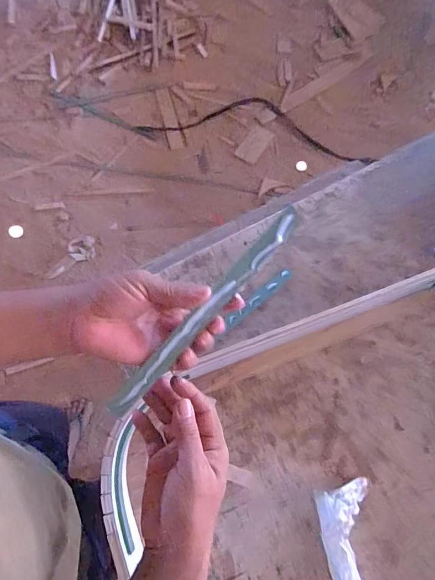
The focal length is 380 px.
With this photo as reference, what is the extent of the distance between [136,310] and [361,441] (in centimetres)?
40.9

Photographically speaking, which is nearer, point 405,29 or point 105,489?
point 105,489

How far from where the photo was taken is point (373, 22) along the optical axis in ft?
5.922

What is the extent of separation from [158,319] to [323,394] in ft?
1.067

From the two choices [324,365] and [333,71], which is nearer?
[324,365]

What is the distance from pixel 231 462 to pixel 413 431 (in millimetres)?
273

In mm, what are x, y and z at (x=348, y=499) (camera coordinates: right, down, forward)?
(171, 276, 483)

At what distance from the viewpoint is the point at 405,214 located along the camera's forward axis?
67.0 centimetres

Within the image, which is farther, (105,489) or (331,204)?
(331,204)

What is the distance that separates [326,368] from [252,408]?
131mm

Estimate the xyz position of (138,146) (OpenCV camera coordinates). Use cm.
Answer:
(-33.8, -60.7, 163.1)

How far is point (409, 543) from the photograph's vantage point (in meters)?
0.504

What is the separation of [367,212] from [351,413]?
343mm

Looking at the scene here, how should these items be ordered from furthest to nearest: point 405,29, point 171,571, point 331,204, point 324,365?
1. point 405,29
2. point 331,204
3. point 324,365
4. point 171,571

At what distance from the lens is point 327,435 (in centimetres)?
54.9

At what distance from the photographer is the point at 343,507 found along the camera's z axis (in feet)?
1.557

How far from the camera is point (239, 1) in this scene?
5.698ft

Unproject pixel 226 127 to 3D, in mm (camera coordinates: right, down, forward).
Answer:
(38, -687, 1658)

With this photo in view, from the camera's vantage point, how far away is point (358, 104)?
64.91 inches

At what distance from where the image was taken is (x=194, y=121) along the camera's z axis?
1.670m

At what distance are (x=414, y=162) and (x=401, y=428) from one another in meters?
0.456

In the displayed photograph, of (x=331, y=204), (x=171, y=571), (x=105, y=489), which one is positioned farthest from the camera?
(x=331, y=204)

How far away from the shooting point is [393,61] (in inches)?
68.16
